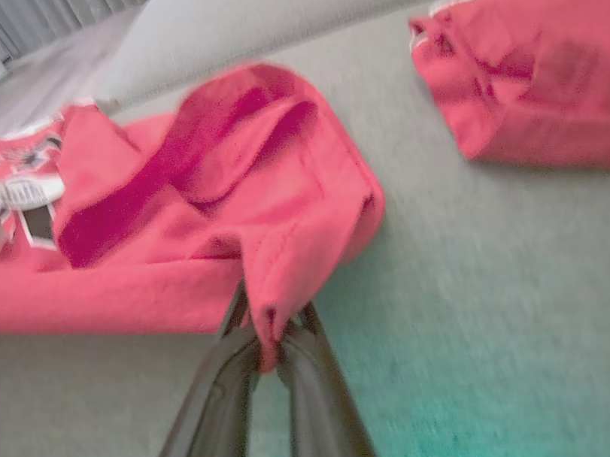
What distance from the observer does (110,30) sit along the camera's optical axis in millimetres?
2555

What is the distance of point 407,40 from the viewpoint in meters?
0.252

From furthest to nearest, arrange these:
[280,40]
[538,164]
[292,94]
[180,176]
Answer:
[280,40], [292,94], [180,176], [538,164]

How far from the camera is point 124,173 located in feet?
0.548

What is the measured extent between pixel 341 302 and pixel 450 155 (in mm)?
80

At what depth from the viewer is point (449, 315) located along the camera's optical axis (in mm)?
116

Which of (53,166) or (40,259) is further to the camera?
(53,166)

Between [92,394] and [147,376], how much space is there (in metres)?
0.022

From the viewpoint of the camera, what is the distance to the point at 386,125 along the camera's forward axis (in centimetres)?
18.4

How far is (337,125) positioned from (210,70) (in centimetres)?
36.3

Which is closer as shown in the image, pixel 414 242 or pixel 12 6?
pixel 414 242

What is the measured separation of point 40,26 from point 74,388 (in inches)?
157.08

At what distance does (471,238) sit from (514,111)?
45 mm

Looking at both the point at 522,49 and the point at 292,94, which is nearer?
the point at 522,49

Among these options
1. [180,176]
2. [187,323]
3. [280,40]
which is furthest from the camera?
[280,40]

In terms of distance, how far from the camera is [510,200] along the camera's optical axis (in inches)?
5.45

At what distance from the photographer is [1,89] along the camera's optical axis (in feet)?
7.732

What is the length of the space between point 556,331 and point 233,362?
9.1 cm

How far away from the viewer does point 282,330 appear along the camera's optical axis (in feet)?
0.261

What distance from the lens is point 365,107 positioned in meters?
0.200

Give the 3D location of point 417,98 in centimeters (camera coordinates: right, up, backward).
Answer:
(5.5, 6.4, -19.4)

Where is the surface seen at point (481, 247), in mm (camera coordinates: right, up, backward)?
(58, -7, -129)

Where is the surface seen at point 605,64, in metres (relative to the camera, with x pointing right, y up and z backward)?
(0.096, 0.052, -0.128)
